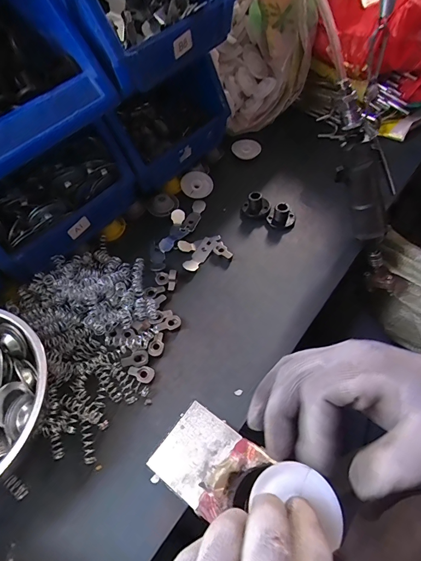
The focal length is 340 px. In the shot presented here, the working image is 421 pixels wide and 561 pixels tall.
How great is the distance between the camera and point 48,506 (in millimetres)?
310

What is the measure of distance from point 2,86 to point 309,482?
17.52 inches

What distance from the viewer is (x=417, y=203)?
0.631 meters

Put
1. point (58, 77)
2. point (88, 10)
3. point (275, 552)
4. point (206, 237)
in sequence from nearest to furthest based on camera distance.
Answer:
point (275, 552), point (88, 10), point (58, 77), point (206, 237)

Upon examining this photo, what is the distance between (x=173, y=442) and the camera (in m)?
0.334

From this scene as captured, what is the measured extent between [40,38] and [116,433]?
1.362 feet

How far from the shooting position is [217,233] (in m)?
0.487

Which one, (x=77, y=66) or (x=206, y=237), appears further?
(x=206, y=237)

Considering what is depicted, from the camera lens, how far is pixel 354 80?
1.804 ft

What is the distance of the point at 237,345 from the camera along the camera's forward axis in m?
0.398

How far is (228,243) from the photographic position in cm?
47.5

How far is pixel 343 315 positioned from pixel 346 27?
0.457 meters

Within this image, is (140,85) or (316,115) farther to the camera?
(316,115)

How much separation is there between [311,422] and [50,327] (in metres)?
0.299

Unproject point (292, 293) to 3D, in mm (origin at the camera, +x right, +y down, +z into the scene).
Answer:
(105, 17, 432)

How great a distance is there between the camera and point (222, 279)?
1.457ft

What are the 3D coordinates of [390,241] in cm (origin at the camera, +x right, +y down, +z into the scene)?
(28.4, -6.2, 53.5)

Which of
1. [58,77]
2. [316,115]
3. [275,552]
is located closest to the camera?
[275,552]

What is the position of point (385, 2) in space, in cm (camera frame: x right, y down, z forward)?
(15.7, -25.0, 30.4)

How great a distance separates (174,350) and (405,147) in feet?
1.848

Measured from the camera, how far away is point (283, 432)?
8.18 inches

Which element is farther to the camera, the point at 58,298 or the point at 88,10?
the point at 58,298

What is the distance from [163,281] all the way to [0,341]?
7.45 inches
